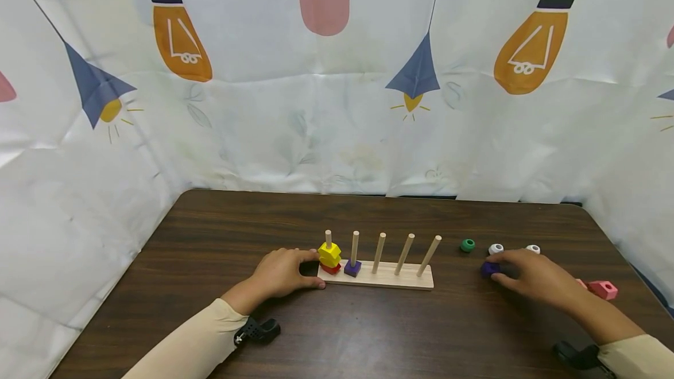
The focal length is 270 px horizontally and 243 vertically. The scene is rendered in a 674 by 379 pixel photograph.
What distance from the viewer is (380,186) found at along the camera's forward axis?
26.20 inches

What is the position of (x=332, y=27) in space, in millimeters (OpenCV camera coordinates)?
(-6, -280, 419)

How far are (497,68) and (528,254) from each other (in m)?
0.35

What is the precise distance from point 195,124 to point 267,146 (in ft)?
0.48

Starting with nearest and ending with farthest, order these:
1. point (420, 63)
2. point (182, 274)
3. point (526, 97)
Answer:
point (420, 63) → point (526, 97) → point (182, 274)

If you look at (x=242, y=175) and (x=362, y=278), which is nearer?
(x=362, y=278)

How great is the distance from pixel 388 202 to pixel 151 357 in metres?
0.54

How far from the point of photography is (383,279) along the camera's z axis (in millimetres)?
496

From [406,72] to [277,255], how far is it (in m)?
0.41

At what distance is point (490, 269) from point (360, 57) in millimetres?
488

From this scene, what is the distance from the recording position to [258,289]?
41.0 cm

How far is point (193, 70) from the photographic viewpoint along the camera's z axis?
46.7 centimetres

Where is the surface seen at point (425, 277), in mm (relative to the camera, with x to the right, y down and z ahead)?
(168, 185, 496)

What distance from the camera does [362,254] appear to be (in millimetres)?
545

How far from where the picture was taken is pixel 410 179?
64.9cm

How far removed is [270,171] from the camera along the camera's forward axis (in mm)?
644

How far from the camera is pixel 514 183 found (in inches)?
24.02

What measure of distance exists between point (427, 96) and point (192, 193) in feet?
2.03

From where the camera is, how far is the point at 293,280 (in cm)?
44.9

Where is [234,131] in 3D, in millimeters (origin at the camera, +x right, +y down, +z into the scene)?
(-209, -131, 547)

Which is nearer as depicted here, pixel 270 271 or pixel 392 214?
pixel 270 271

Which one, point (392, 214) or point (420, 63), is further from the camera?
point (392, 214)

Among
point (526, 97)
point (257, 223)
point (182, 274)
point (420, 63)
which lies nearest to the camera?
point (420, 63)
